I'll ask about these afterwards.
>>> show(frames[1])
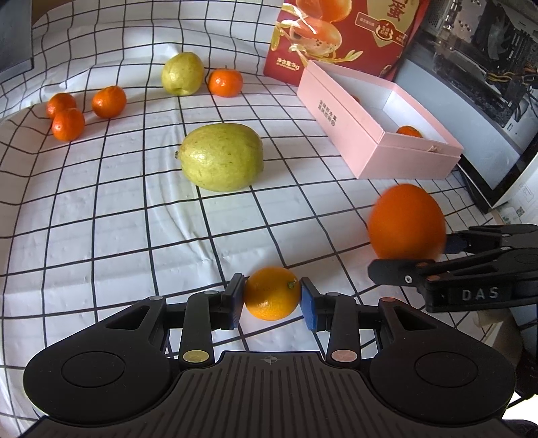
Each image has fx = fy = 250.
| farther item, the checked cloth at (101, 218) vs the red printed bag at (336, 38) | The red printed bag |
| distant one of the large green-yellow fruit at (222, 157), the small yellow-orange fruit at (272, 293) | The large green-yellow fruit |
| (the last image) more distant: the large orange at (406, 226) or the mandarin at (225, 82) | The mandarin |
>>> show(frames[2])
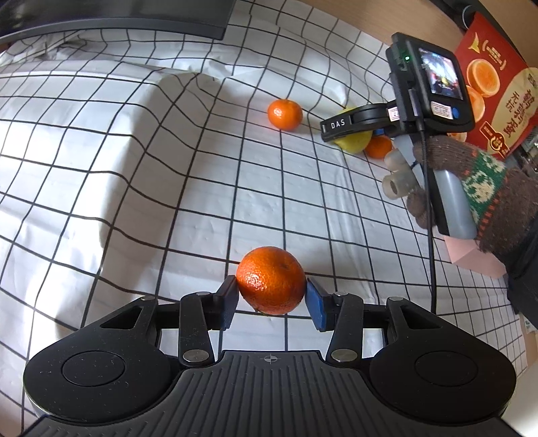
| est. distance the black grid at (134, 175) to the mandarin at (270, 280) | 140 millimeters |
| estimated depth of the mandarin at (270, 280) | 131 millimeters |
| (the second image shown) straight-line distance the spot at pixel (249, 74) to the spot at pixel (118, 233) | 288 millimeters |
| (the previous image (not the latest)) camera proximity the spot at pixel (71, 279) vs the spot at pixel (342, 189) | The spot at pixel (71, 279) |
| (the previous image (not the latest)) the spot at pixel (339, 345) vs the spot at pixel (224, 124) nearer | The spot at pixel (339, 345) |
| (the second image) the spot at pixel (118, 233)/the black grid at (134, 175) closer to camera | The spot at pixel (118, 233) |
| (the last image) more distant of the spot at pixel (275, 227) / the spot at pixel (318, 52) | The spot at pixel (318, 52) |
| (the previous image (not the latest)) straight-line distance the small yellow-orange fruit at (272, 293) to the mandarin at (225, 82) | 290 millimeters |
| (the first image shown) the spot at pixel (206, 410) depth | 42 millimeters |
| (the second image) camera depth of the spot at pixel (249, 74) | 322 millimeters |
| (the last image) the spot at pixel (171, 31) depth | 225 millimeters |
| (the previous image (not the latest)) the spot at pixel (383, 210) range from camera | 190 millimeters |
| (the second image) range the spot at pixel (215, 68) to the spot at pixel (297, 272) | 322 millimeters |
